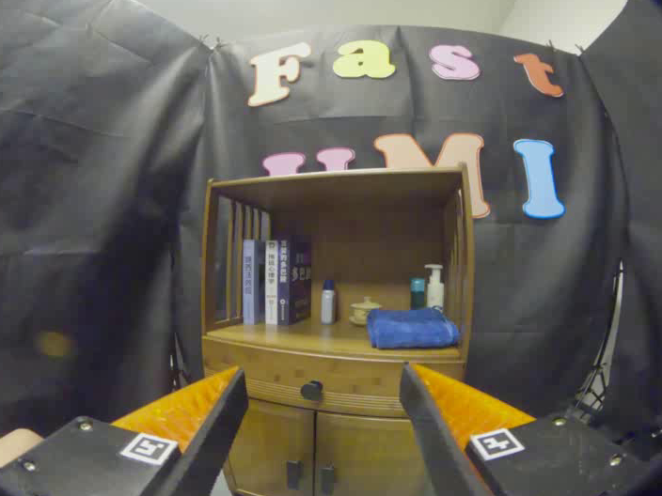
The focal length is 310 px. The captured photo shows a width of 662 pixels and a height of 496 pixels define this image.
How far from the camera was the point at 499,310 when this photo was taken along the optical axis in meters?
0.824

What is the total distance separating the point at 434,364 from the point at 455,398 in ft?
1.402

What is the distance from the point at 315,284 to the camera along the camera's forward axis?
92.5 cm

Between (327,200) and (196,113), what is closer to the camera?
(327,200)

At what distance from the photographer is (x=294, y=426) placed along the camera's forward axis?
1.752 ft

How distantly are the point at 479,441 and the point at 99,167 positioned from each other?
92.4cm

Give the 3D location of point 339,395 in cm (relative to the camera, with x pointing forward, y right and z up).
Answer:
(51.6, 1.8, -31.8)

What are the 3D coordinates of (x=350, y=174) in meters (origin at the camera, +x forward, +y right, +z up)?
(0.585, 0.038, 0.166)

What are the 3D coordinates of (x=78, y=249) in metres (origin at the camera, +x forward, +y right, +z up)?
(0.564, -0.615, 0.001)

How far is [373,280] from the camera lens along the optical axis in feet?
2.903

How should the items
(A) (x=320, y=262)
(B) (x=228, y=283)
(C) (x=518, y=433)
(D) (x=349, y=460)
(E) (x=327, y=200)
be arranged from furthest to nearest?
(A) (x=320, y=262) → (E) (x=327, y=200) → (B) (x=228, y=283) → (D) (x=349, y=460) → (C) (x=518, y=433)

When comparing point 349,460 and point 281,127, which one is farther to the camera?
point 281,127

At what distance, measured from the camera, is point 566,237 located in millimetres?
786

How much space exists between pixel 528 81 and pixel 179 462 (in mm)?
1407

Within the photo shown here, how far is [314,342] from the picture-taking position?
60.8cm

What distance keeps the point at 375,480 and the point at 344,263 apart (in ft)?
2.259

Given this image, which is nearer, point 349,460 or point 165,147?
point 349,460

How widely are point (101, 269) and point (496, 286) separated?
111.7 cm

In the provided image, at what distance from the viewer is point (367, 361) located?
1.684 feet

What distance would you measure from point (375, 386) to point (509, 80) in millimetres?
1248

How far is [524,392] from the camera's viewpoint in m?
0.765

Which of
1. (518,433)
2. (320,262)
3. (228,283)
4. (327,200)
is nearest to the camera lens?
(518,433)

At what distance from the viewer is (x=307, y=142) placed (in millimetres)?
985
